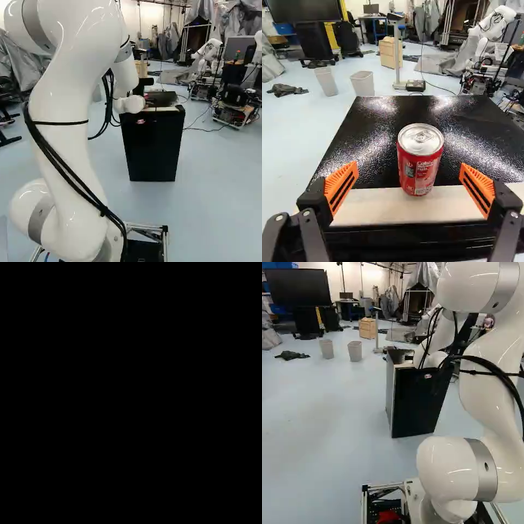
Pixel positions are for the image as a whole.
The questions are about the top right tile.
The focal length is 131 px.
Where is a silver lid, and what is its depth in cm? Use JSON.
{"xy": [420, 139], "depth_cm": 16.0}
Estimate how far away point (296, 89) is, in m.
2.28
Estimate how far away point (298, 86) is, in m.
2.51
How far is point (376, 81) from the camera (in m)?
2.74
